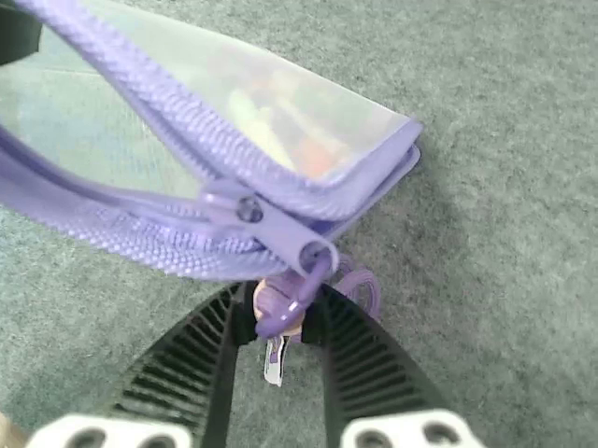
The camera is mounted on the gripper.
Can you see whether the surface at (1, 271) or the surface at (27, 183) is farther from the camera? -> surface at (1, 271)
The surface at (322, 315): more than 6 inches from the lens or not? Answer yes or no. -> no
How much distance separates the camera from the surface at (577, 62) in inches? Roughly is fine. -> 11
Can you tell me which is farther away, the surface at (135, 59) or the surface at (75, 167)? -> surface at (75, 167)
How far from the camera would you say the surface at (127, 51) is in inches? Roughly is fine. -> 3
